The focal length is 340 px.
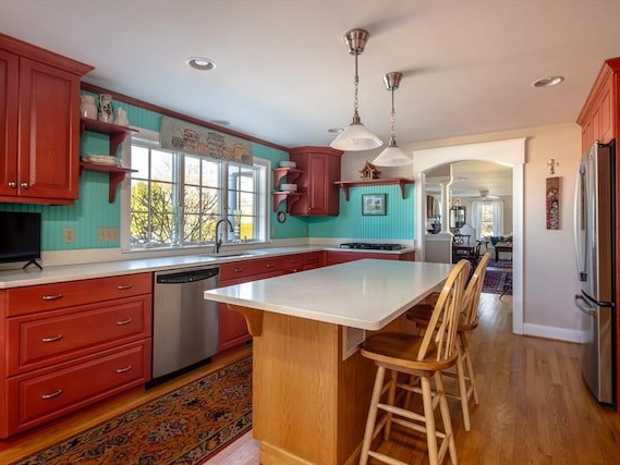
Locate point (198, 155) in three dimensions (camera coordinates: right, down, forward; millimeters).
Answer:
(-1143, -795, 3531)

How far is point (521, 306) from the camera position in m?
3.75

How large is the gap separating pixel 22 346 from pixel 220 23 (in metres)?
2.04

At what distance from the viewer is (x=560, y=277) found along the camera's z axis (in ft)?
11.8

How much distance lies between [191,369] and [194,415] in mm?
714

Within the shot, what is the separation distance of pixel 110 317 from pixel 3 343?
0.53 meters

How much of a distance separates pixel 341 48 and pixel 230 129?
208 centimetres

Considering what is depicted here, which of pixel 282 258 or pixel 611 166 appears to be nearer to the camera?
pixel 611 166

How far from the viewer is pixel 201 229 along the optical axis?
145 inches

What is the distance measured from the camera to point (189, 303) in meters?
2.71

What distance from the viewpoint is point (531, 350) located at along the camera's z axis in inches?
130

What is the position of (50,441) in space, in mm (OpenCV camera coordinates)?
(-1430, 1153, 1895)

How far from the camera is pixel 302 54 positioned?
2.16 meters

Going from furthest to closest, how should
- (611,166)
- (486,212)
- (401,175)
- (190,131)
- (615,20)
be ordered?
(486,212)
(401,175)
(190,131)
(611,166)
(615,20)

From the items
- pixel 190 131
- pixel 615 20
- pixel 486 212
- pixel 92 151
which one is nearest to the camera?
pixel 615 20

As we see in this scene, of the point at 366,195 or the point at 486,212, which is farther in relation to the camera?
the point at 486,212

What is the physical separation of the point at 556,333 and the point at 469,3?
3453 millimetres

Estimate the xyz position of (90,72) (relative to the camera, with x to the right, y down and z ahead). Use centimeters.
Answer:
(-154, -113, 242)

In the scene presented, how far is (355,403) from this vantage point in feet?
5.51

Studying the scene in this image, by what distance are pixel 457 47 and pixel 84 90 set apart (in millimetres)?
2629

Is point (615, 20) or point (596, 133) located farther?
point (596, 133)

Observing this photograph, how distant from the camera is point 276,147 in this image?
4.60m

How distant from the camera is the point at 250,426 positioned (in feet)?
6.68
